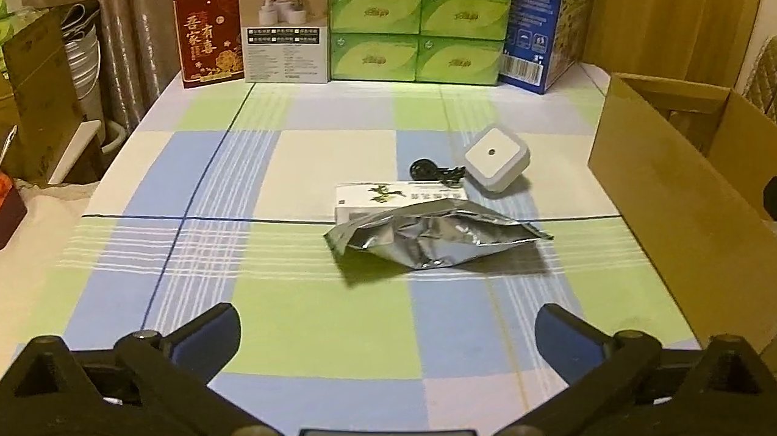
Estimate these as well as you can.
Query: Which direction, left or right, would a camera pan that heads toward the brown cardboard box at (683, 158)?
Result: Right.
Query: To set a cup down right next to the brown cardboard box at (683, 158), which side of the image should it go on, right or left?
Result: Right.
